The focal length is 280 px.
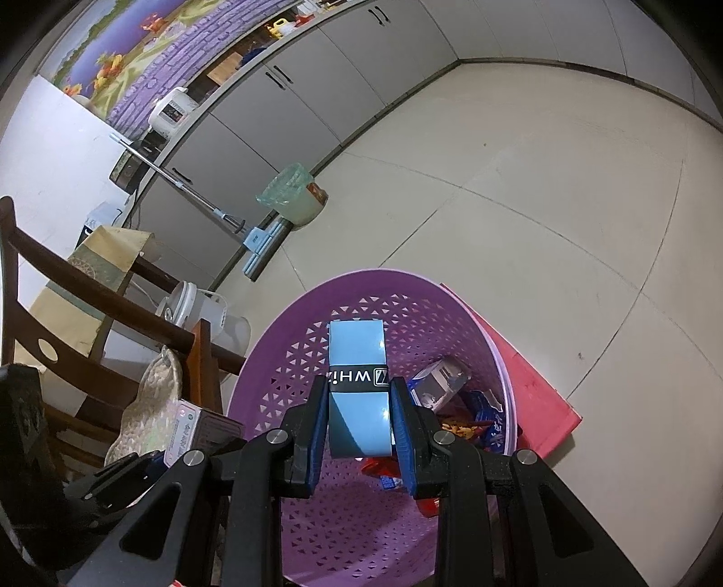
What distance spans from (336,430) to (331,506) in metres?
0.178

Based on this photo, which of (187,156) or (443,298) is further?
(187,156)

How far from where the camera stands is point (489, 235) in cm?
63.7

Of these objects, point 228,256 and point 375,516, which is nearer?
point 375,516

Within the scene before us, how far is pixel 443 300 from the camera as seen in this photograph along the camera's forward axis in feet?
0.507

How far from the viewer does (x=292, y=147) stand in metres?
1.293

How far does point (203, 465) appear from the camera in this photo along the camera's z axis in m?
0.060

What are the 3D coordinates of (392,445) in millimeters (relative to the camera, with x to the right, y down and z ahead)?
(15, 57, 107)

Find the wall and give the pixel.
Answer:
[149, 59]

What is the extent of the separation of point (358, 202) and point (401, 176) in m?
0.206

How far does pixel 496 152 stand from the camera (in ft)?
2.428

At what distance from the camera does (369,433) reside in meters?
0.105

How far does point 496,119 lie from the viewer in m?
0.809

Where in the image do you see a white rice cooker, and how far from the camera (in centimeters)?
[171, 115], 95.5 centimeters

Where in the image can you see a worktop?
(289,34)

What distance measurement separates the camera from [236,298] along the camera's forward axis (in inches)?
52.31

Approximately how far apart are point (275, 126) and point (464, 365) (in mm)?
1481

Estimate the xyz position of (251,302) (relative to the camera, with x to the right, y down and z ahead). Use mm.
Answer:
(-479, -44, 1204)

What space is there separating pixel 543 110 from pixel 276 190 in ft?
4.098

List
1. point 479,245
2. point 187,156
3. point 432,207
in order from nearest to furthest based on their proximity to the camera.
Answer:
point 479,245 < point 432,207 < point 187,156
